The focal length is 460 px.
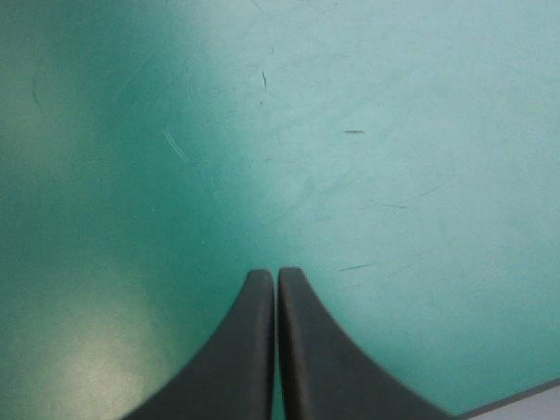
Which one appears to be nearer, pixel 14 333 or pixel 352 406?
pixel 352 406

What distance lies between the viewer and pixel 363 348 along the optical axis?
0.201 metres

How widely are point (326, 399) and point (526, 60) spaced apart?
207 millimetres

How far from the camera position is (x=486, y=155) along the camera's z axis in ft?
0.686

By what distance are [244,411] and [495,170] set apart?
0.182 metres

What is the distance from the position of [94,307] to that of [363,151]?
0.139 meters

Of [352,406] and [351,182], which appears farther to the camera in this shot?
[351,182]

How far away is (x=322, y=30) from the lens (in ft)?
0.722

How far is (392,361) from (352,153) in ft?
0.300

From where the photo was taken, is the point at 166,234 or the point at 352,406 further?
the point at 166,234

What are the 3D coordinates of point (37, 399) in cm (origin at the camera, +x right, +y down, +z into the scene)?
(-10.3, 8.0, 20.1)

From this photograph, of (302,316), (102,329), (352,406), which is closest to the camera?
(352,406)

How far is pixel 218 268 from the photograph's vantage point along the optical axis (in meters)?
0.207

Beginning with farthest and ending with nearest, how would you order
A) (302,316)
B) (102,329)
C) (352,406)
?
(102,329)
(302,316)
(352,406)

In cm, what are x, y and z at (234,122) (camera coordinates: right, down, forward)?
(-2.1, -4.1, 21.5)

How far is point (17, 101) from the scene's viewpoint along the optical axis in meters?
0.220

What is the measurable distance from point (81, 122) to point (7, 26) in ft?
0.214

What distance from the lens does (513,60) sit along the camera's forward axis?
214 mm

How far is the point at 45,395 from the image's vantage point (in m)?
0.201

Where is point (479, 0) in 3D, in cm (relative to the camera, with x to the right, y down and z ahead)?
(9.6, -10.1, 21.9)

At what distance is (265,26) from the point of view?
0.221 meters

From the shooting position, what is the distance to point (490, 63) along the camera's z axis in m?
0.215

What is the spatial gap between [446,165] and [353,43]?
7.3 centimetres
